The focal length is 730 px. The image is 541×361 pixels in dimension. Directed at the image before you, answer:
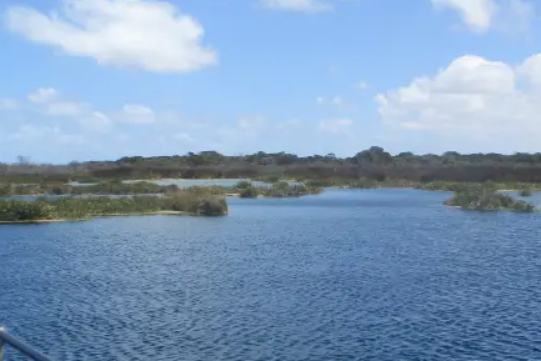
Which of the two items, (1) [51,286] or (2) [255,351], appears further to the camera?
(1) [51,286]

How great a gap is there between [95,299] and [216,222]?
36.6 m

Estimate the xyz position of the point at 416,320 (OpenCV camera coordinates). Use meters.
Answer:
(4.51, 4.32, 22.04)

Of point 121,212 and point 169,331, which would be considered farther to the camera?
point 121,212

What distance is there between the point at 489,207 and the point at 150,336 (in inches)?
2422

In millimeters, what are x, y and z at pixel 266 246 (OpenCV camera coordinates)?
(-185, 4009, 43877)

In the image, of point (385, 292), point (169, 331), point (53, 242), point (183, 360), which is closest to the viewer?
point (183, 360)

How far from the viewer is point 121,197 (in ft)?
264

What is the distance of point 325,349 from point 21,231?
131 feet

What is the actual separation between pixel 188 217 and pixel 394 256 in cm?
3456

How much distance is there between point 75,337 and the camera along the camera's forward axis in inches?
811

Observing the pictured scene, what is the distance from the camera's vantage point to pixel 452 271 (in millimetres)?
32187

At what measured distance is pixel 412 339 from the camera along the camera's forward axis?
1961 centimetres

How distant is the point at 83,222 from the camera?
63.2 meters

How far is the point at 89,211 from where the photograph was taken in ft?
226

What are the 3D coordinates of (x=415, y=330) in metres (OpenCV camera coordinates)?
(4.20, 4.35, 20.69)

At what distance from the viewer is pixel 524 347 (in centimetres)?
1838

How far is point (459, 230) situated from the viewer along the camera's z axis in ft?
178

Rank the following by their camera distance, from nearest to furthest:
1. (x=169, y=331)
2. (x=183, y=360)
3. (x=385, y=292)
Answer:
(x=183, y=360) < (x=169, y=331) < (x=385, y=292)

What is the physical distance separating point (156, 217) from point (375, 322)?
163 ft

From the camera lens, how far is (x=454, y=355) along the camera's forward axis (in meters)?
17.8

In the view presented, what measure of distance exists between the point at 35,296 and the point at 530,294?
18.2m

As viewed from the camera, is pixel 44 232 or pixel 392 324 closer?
pixel 392 324
